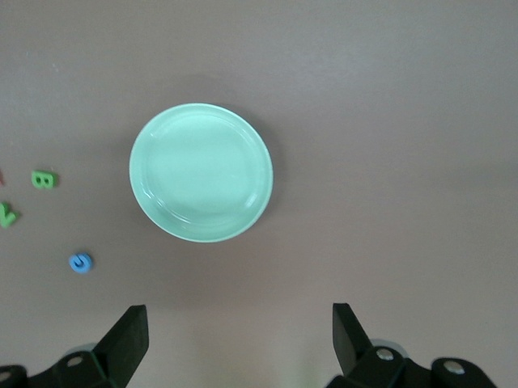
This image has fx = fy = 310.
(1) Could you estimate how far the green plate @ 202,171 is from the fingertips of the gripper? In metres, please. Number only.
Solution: 0.315
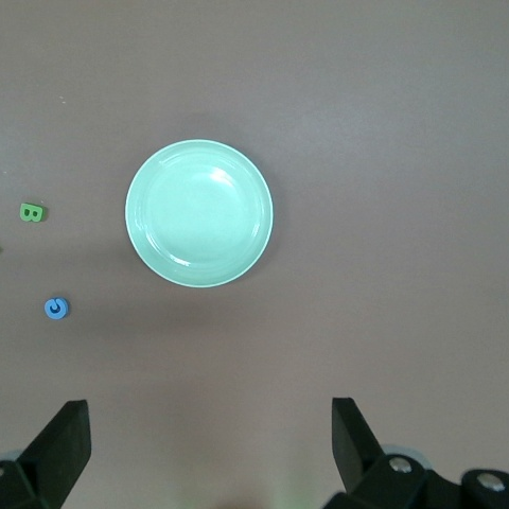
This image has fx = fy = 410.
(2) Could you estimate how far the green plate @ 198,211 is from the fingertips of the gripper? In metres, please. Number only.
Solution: 0.428
